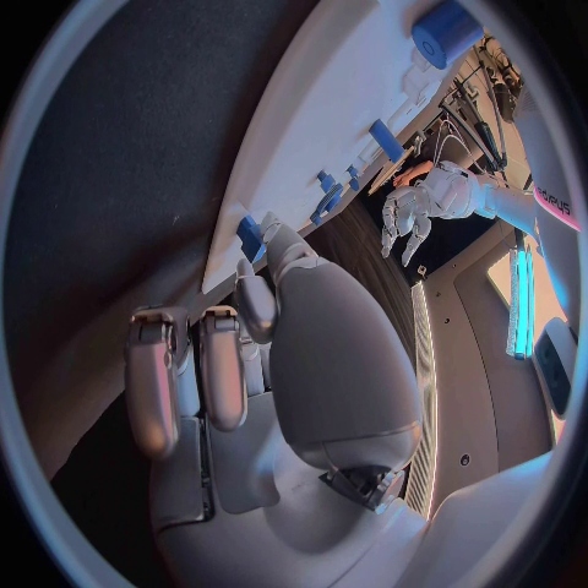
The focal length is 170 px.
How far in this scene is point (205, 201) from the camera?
82mm

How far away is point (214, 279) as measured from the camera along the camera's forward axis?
0.18 m

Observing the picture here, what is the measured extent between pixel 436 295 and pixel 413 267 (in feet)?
2.46

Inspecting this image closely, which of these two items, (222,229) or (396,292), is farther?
(396,292)

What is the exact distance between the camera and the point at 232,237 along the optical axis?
130 millimetres

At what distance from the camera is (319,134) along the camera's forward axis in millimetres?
80

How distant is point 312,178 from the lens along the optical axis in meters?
0.14

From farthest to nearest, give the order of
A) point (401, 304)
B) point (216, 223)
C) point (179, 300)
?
point (401, 304) > point (179, 300) > point (216, 223)

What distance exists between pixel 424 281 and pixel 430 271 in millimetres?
217

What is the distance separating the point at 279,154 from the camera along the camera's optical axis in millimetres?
75

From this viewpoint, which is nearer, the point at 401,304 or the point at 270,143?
the point at 270,143

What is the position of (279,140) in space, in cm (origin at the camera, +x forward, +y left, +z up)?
(6.5, 0.4, 5.8)

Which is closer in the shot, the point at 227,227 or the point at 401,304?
the point at 227,227

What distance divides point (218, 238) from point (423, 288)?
360.8 centimetres

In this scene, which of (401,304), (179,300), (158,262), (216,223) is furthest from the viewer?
(401,304)

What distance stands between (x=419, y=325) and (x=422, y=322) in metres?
0.06

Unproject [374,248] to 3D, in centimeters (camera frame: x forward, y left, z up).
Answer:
(189.1, -106.4, 46.2)

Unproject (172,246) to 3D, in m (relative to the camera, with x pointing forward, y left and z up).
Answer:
(0.085, 0.072, 0.023)

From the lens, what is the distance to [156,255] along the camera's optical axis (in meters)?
0.08

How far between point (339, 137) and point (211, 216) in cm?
10.4

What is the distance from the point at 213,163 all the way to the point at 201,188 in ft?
0.04

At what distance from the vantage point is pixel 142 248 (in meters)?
0.07

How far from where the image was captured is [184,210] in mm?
74
